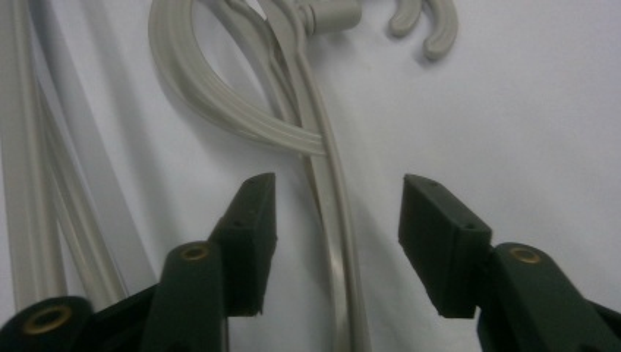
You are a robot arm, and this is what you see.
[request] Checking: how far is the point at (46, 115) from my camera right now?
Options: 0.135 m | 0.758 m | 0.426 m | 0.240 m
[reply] 0.135 m
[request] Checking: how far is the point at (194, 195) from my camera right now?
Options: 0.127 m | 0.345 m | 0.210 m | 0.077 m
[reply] 0.127 m
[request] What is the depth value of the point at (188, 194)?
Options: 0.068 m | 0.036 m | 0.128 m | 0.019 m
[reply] 0.128 m
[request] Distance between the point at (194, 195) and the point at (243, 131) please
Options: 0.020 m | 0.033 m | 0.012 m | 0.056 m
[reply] 0.033 m
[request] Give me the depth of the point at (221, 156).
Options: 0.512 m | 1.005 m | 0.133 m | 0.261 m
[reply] 0.133 m
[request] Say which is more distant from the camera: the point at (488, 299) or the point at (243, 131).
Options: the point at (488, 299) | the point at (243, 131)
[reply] the point at (243, 131)
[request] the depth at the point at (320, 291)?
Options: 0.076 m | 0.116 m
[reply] 0.116 m
